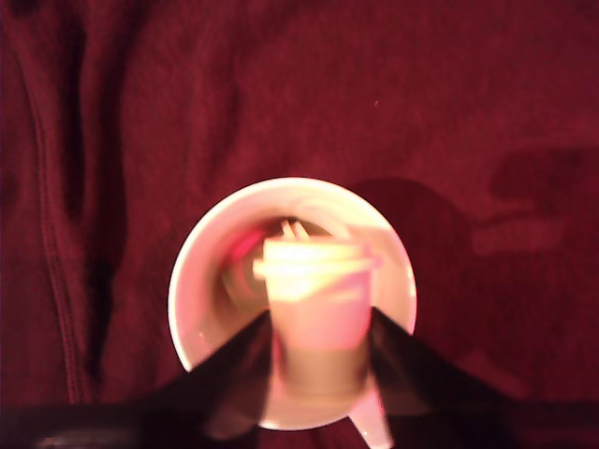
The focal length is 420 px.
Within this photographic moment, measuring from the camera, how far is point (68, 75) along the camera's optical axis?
0.207 m

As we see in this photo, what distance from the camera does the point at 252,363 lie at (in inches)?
3.87

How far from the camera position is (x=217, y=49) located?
0.224 metres

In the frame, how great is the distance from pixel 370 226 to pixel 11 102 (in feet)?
0.621

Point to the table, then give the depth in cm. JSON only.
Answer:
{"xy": [449, 112], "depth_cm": 23.3}

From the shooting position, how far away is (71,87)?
207mm

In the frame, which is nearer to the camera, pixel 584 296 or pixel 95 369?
pixel 95 369

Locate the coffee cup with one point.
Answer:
[191, 280]

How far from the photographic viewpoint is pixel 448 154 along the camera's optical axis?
0.759ft

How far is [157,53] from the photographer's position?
0.221 m

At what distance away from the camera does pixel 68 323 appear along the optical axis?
0.199 metres

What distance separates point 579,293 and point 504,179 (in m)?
0.074

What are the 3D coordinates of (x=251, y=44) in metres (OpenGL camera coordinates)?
(-0.027, 0.098, -0.227)

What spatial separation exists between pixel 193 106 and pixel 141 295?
0.100m

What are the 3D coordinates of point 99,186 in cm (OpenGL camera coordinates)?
(-9.9, 2.0, -20.7)

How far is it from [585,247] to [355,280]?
0.192 meters

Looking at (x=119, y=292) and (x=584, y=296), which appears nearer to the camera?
(x=119, y=292)

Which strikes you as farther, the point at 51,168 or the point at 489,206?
the point at 489,206

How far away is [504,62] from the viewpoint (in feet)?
0.782
